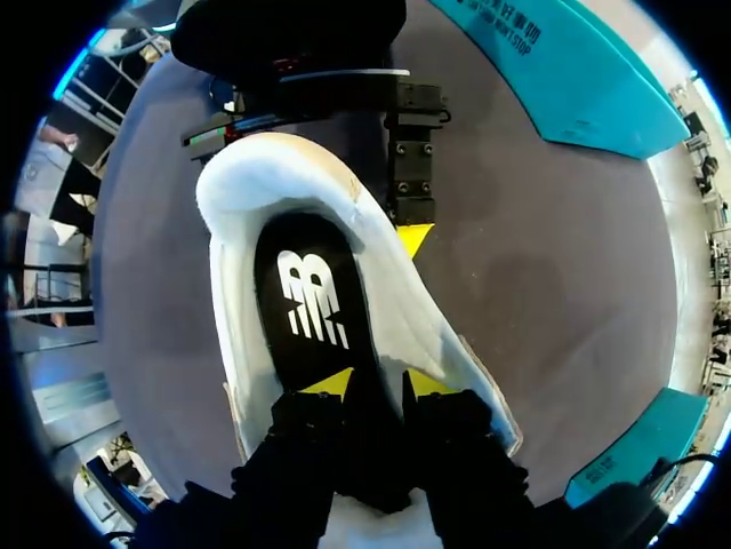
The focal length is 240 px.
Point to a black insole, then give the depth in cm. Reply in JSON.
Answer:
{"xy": [311, 300], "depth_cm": 12.5}

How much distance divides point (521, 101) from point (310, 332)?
0.292 metres

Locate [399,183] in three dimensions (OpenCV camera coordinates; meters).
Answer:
(0.009, -0.048, 0.111)

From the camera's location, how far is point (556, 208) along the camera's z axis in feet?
0.549

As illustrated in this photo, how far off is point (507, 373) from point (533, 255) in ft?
0.317

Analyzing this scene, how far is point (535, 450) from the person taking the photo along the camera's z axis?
0.160 metres

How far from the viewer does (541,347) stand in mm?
163

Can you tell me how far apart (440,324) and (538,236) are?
140mm

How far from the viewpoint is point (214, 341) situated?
160 millimetres

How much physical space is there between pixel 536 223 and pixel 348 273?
0.158m

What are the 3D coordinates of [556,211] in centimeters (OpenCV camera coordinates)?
(15.7, -6.3, 16.7)

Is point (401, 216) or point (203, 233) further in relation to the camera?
point (203, 233)

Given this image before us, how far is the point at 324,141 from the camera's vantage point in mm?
167

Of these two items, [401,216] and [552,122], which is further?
[552,122]

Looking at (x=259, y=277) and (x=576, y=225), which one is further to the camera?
(x=576, y=225)

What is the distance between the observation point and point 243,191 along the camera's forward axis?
0.062 metres

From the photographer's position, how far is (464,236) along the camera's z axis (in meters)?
0.165

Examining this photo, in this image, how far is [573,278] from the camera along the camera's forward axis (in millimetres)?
166
